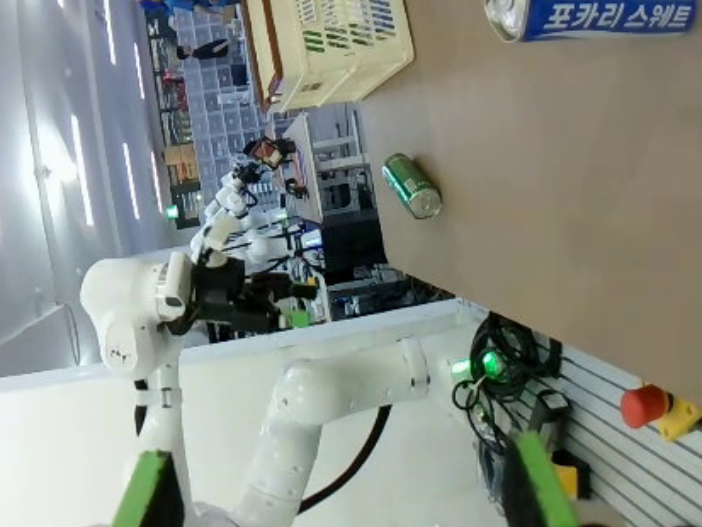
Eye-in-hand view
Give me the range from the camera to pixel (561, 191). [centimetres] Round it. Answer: about 63 cm
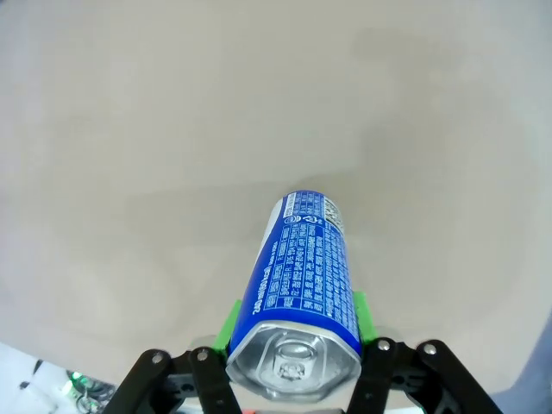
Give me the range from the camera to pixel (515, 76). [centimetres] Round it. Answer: about 17 cm
